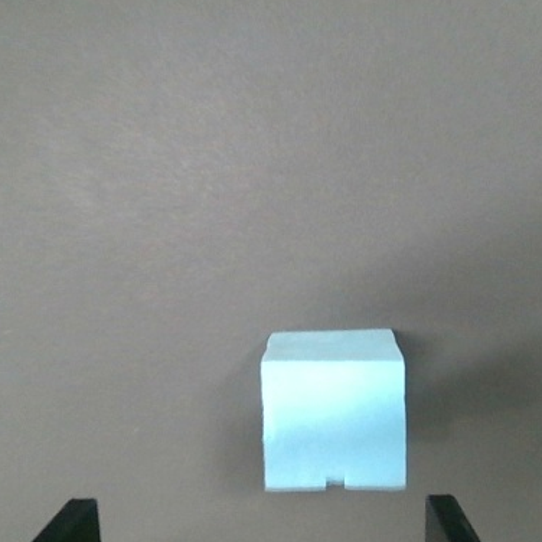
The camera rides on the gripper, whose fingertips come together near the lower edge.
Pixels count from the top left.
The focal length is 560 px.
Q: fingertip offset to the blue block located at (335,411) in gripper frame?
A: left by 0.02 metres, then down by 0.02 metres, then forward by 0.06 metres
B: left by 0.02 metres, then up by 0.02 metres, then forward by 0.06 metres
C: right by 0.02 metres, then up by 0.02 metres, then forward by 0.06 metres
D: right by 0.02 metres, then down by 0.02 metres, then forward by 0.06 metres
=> C
